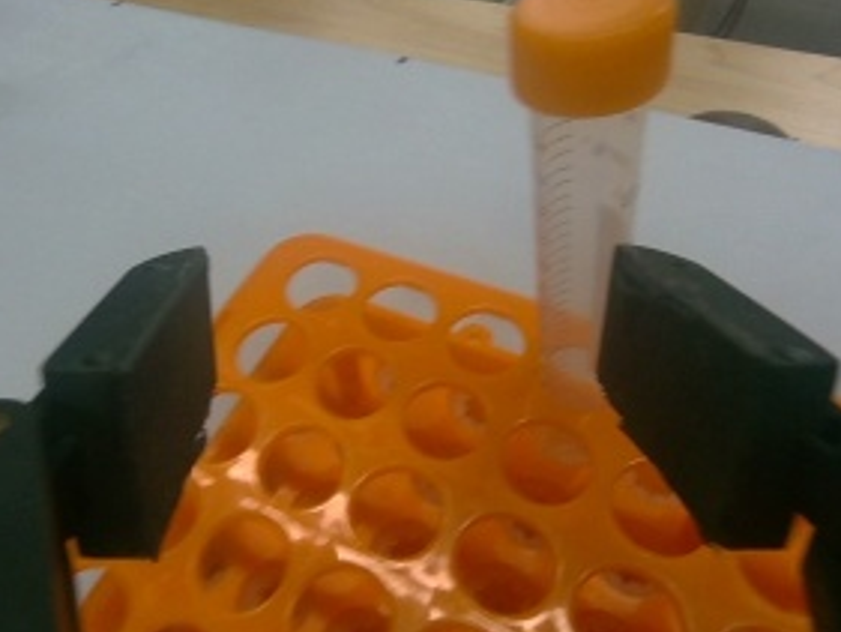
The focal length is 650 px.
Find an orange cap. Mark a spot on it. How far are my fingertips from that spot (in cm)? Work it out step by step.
Where the fingertips would meet: pixel (412, 337), depth ≈ 11.2 cm
Orange cap: pixel (594, 22), depth ≈ 8.1 cm
Forward = object depth − fingertip depth = 8.1 − 11.2 = -3.1 cm
Right of the fingertips ≈ 2.0 cm
Down from the fingertips ≈ -4.1 cm
Total distance = √(forward² + right² + down²) = √((-3.1)² + 2.0² + (-4.1)²) = 5.5 cm
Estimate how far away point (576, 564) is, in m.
0.12
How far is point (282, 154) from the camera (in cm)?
28.3
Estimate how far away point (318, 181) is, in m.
0.27
